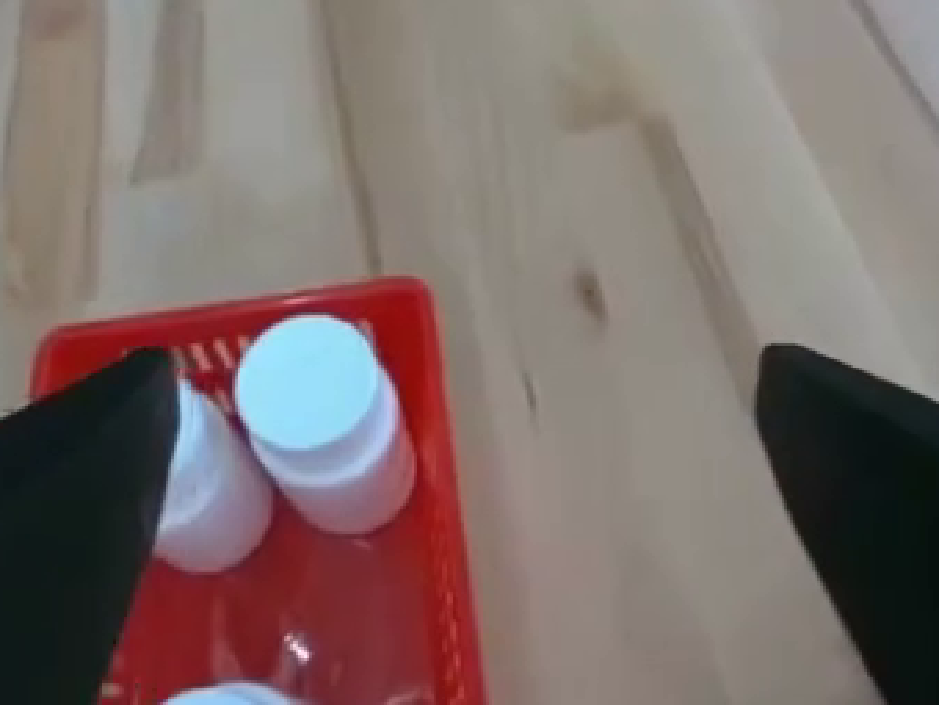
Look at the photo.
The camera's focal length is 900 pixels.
Which way — left or right — should the gripper slide to avoid the red basket at pixel column 335, row 620? Right.
which vertical way in the frame should the gripper move to line up with the red basket at pixel column 335, row 620? Down.
Horizontally in the image, which side of the gripper is the bottle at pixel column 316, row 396 on? Left.
